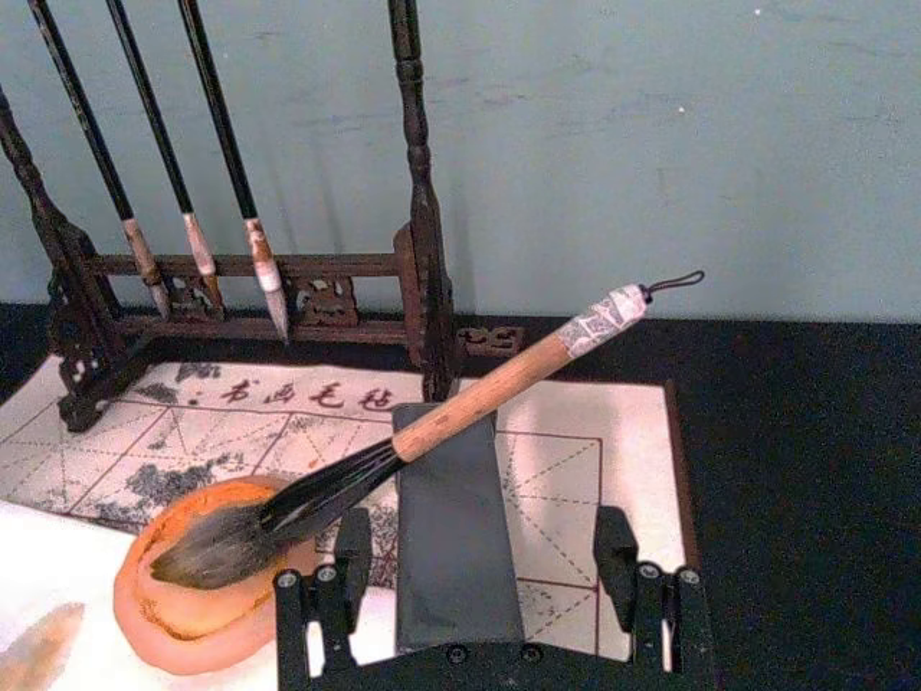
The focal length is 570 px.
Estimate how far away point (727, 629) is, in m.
0.242
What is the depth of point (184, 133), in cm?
45.1
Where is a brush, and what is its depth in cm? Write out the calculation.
Location: (232, 543)
Edges: (163, 581), (642, 317)
Span in pixels = sqrt((642 - 163)^2 + (581 - 317)^2) = 547 px
True span ≈ 23.1 cm
Distance = focal length * true span / span in pixels = 570 * 23.1 / 547 = 24.1 cm
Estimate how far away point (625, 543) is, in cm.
15.0
